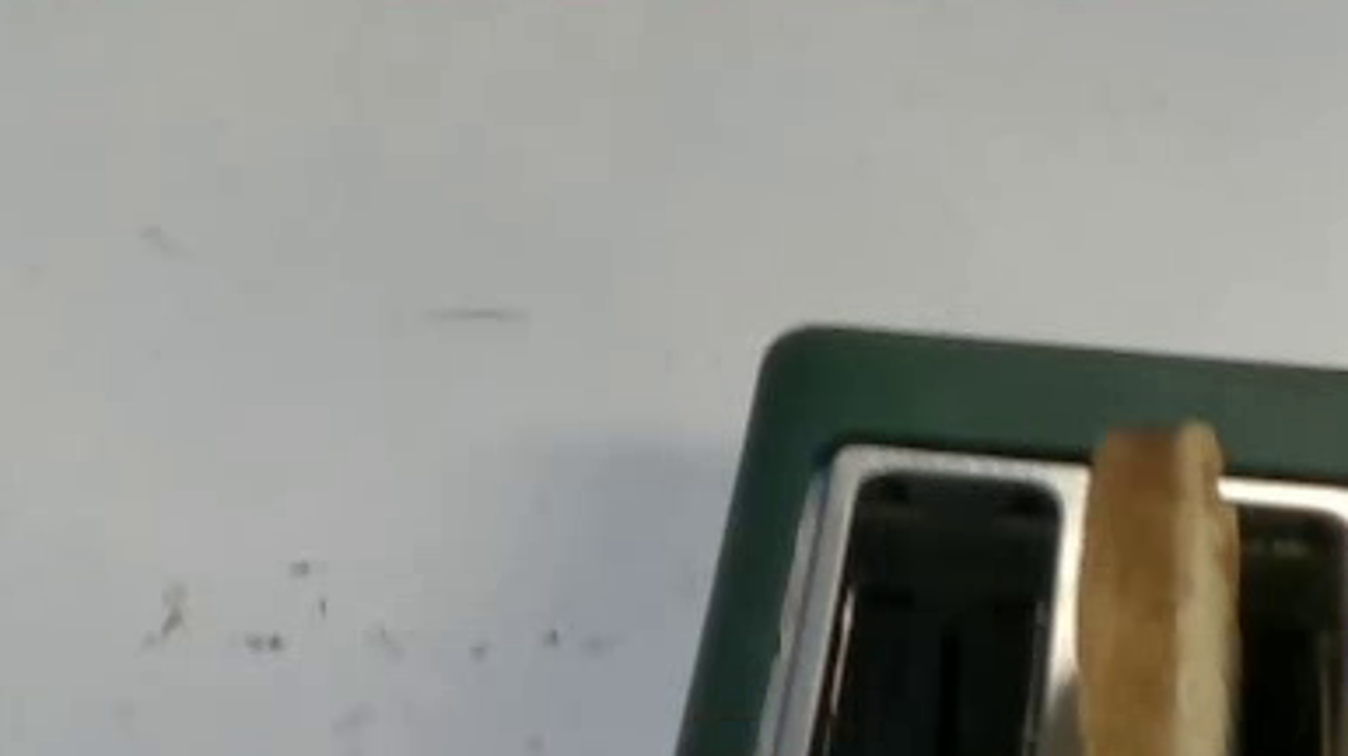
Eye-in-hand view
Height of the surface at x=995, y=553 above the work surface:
14.5 centimetres
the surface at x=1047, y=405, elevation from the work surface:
16.6 centimetres
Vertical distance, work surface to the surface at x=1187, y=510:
22.2 centimetres
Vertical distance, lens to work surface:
44.7 centimetres
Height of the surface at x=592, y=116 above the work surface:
0.0 centimetres
